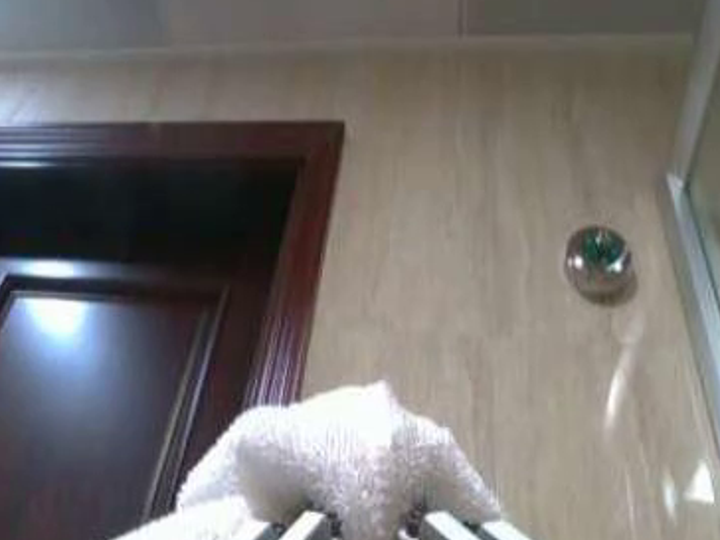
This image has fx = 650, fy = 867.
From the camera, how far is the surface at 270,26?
Approx. 1.305 m.
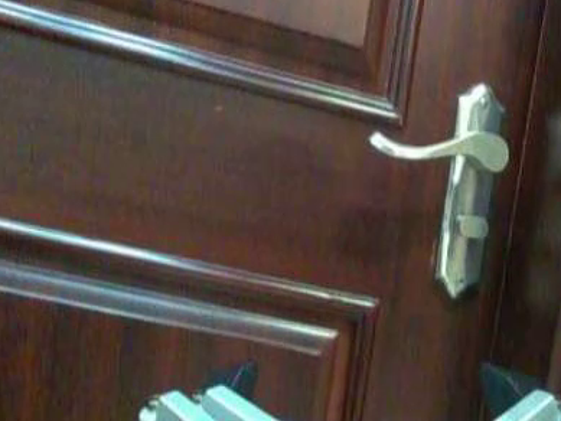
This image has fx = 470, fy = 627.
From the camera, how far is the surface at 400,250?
Approx. 0.415 m.
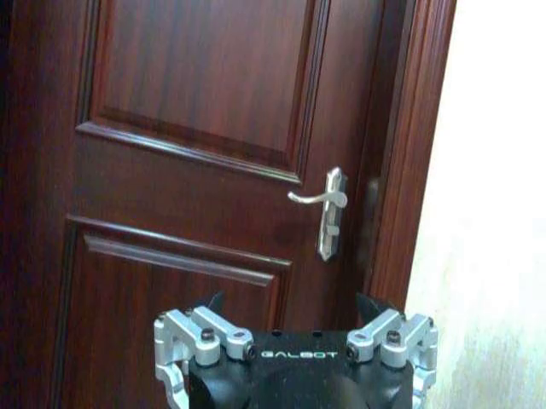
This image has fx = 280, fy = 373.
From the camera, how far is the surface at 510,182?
Approx. 0.514 m.
